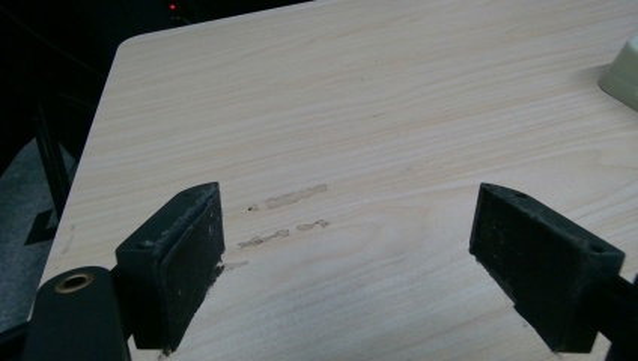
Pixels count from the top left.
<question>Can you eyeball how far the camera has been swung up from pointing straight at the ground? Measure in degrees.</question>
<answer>41</answer>
